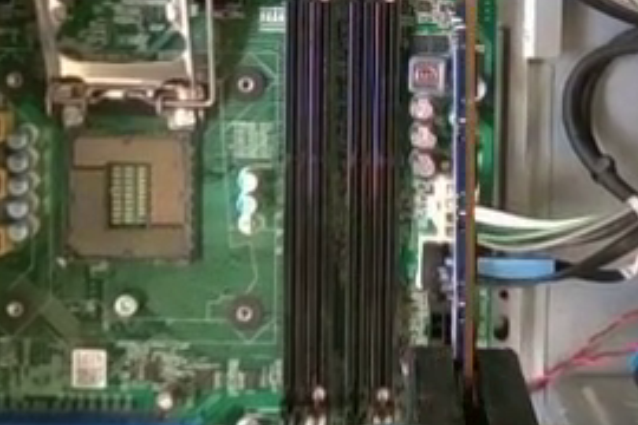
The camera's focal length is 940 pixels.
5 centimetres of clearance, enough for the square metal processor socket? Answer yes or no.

yes

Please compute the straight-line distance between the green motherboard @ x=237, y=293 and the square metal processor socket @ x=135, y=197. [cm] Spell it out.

five centimetres

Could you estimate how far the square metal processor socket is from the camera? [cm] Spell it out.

thirty centimetres

